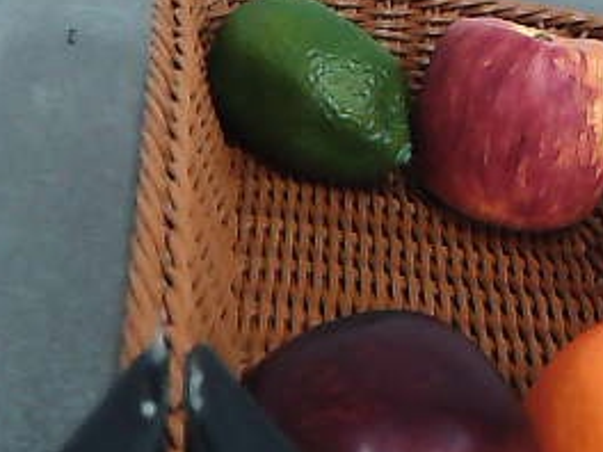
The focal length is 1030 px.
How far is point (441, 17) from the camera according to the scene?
0.421 m

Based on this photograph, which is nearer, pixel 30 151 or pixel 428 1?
pixel 30 151

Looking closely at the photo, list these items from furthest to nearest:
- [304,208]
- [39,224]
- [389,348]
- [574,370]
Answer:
[304,208] > [39,224] > [574,370] > [389,348]

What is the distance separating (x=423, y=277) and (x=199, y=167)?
93 millimetres

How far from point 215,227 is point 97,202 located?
7.1 cm

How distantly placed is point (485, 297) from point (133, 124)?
0.500 ft

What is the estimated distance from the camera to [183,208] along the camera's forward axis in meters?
0.256

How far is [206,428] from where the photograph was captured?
10.5cm

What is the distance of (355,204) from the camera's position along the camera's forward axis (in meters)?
0.380

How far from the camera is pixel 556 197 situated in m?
0.352

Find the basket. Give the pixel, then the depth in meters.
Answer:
(339, 261), 0.350 meters

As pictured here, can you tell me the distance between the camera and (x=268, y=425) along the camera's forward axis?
107mm

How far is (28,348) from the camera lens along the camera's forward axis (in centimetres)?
29.8

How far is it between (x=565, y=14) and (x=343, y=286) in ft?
0.534

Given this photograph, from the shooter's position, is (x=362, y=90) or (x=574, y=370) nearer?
(x=574, y=370)

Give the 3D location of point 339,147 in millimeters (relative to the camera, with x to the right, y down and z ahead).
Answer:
(13, -27, 356)

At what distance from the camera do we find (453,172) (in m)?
0.359

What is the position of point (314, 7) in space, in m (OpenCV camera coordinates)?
(0.005, -0.078, 0.370)
